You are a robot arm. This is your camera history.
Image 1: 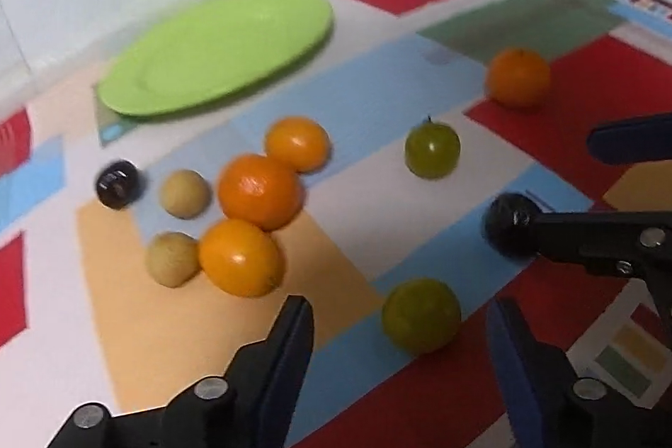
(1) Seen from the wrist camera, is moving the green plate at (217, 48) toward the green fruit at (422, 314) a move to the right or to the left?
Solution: right
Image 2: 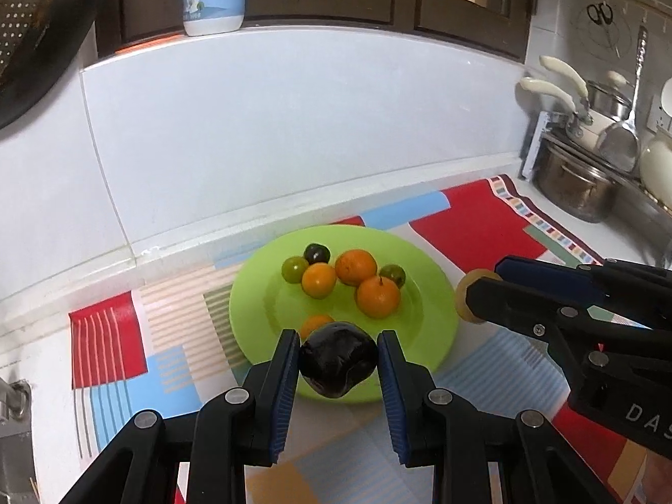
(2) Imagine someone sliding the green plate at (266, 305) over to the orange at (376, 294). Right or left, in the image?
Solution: right
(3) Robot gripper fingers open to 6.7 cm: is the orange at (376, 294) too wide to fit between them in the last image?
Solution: nope
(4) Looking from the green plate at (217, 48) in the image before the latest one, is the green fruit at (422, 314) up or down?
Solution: down
